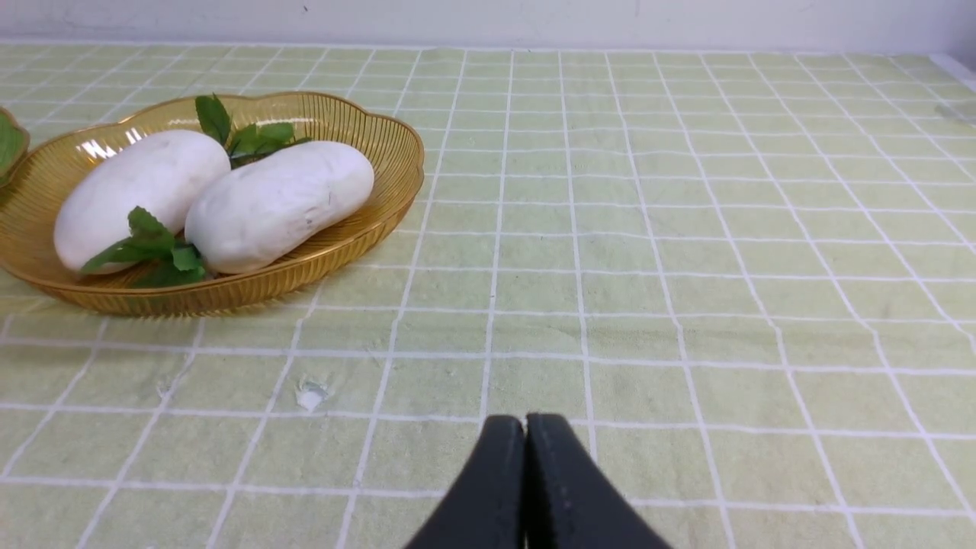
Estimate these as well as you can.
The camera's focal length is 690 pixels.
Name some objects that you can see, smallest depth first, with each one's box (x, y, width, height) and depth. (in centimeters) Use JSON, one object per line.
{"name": "green leaf sprig", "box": [80, 207, 127, 81], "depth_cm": 35.2}
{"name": "white oval object", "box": [185, 141, 189, 133], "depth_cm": 36.9}
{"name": "white oval object", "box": [53, 130, 178, 143], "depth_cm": 39.6}
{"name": "gold woven basket", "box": [0, 92, 424, 224], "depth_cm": 41.1}
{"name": "green leaf sprig", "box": [195, 95, 117, 74], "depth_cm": 47.8}

